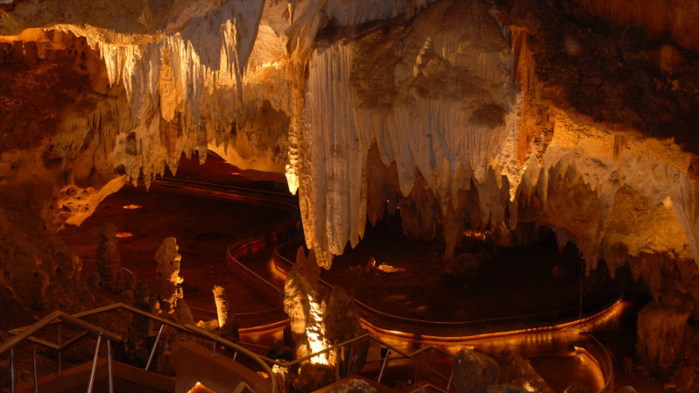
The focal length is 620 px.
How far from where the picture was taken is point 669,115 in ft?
17.8

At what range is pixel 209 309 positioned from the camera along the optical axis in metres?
12.8

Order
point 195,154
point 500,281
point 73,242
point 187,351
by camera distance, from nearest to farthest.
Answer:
point 187,351, point 500,281, point 73,242, point 195,154

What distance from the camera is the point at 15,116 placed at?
27.6ft

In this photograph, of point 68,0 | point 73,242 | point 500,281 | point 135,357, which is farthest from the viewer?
point 73,242

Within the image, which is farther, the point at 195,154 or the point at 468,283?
the point at 195,154

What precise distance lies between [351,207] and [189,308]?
681 cm

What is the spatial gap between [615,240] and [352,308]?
454 centimetres

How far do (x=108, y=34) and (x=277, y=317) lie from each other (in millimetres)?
7518

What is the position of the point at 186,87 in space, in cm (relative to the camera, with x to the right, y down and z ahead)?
(-172, -116, 655)

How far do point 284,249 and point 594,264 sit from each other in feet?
28.2

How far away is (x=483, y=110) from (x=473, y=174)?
3.41 feet

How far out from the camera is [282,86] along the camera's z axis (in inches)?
322

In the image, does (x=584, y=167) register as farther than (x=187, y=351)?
Yes

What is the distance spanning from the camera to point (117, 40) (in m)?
5.78

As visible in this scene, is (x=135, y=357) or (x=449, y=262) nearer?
(x=135, y=357)

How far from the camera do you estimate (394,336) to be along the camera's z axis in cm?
1159

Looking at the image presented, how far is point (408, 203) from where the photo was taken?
14.4m

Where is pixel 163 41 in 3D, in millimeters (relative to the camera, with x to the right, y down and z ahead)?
(-1876, -1565, 6250)

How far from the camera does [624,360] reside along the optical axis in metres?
9.86

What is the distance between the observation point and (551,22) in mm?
5496

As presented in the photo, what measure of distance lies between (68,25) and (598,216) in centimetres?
784

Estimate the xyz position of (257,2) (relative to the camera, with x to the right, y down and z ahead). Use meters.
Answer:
(-0.79, -1.67, 5.35)
